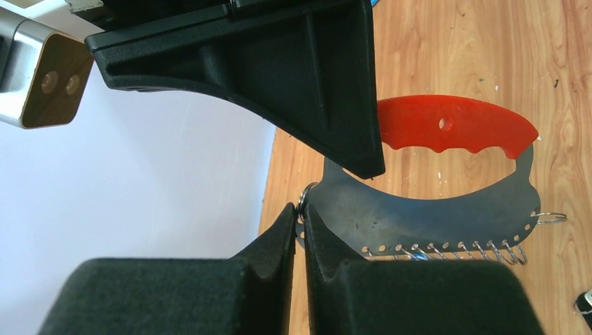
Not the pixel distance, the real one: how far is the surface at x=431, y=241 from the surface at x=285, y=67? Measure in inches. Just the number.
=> 4.9
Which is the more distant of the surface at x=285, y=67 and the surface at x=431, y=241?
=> surface at x=431, y=241
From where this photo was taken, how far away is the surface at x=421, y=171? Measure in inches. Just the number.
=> 16.7
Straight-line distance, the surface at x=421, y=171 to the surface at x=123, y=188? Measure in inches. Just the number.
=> 23.4
